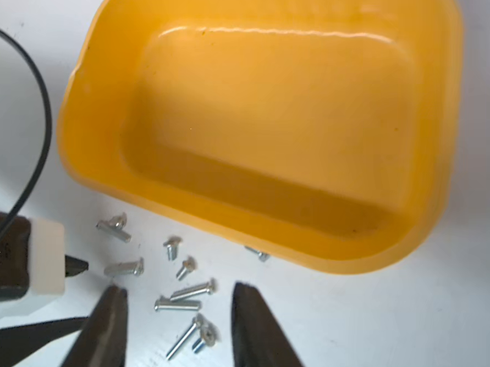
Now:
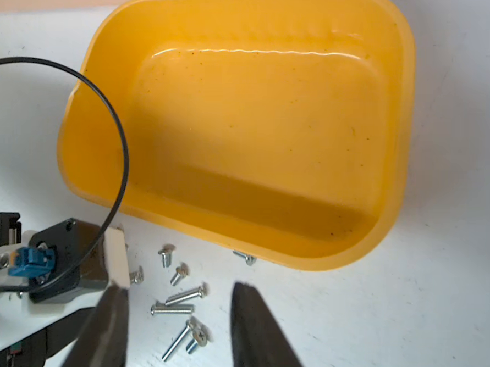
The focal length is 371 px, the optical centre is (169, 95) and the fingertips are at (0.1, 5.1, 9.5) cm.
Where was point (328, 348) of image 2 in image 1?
[347, 354]
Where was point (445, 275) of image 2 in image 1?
[483, 282]
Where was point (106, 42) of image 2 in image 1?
[110, 18]
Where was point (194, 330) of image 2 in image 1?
[202, 328]
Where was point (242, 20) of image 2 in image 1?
out of view
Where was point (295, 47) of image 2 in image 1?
[317, 27]
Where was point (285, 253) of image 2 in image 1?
[302, 251]
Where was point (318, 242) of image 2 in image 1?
[339, 239]
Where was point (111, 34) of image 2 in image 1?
[115, 10]
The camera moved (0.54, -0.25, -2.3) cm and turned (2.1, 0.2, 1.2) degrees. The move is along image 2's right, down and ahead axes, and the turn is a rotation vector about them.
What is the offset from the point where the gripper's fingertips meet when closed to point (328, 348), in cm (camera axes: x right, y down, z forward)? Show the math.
In image 1: (347, 354)
Lens distortion: small
With the camera's turn undone = (347, 354) rotated by (-2.1, -0.2, -1.2) degrees = (356, 370)
Shift in x = 356 - 328 = 28 px
Pixels from centre = 356 - 169 = 187 px
Depth = (focal length * move right - pixels from centre * move ahead) / shift = (371 * 0.54 - 187 * (-2.3)) / 28 = (200.34 - (-430.1)) / 28 = 630.44 / 28 = 22.5 cm
Right of the camera: about 9.7 cm
Down from the camera: about 14.3 cm
From the fingertips = (right, down, depth) - fingertips = (9.7, 14.3, 22.5) - (0.1, 5.1, 9.5) = (9.6, 9.2, 13.0) cm
Between the fingers? no
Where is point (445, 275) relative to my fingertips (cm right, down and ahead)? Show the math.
In image 1: (483, 282)
Lens distortion: small
With the camera's turn undone = (483, 282) rotated by (-2.1, -0.2, -1.2) degrees = (491, 292)
Shift in x = 491 - 445 = 46 px
Pixels from centre = 491 - 169 = 322 px
Depth = (focal length * move right - pixels from centre * move ahead) / shift = (371 * 0.54 - 322 * (-2.3)) / 46 = (200.34 - (-740.6)) / 46 = 940.94 / 46 = 20.5 cm
Right of the camera: about 15.3 cm
Down from the camera: about 9.3 cm
From the fingertips = (right, down, depth) - fingertips = (15.3, 9.3, 20.5) - (0.1, 5.1, 9.5) = (15.2, 4.2, 11.0) cm
Between the fingers? no
